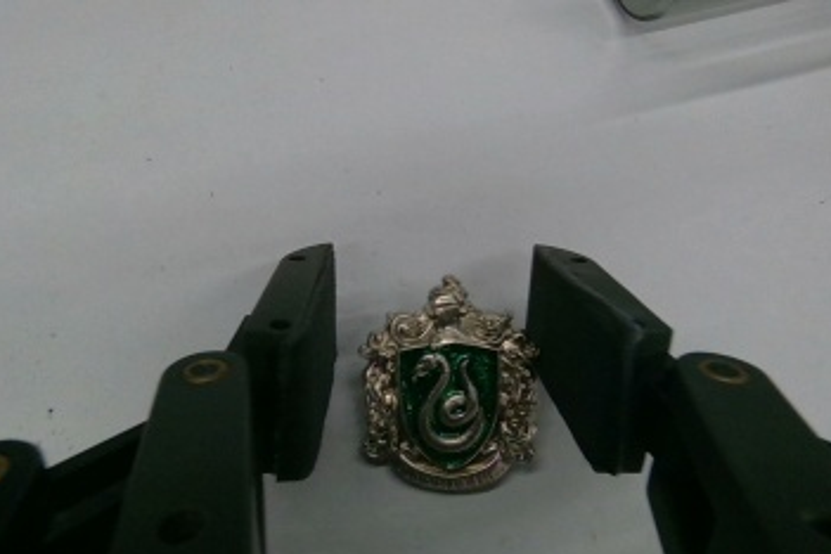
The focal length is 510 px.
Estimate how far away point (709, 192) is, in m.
0.12
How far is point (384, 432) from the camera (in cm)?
9.2
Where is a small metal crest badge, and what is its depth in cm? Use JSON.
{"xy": [448, 375], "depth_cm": 8.9}
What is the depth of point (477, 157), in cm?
12.7
